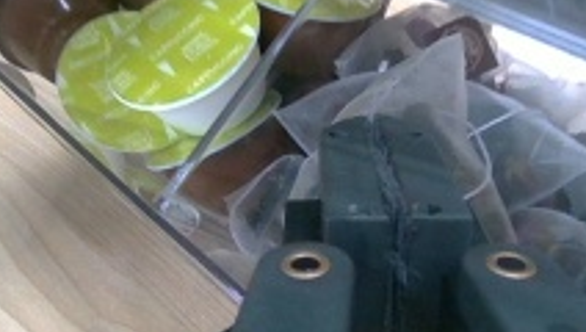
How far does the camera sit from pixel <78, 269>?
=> 25.0 cm or so.
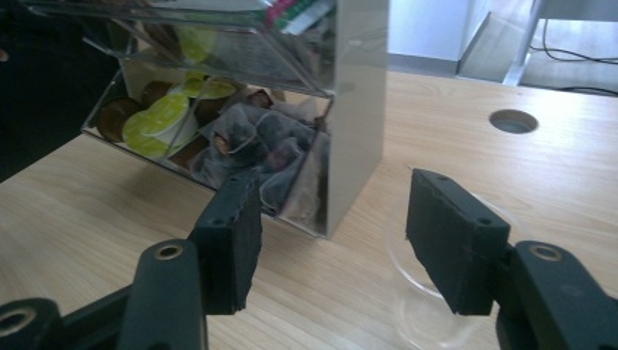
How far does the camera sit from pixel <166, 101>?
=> 30.3 cm or so.
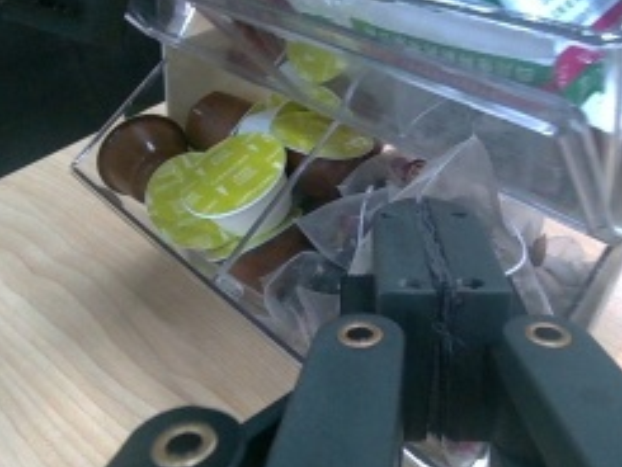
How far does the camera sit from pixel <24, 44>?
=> 107.4 cm or so.
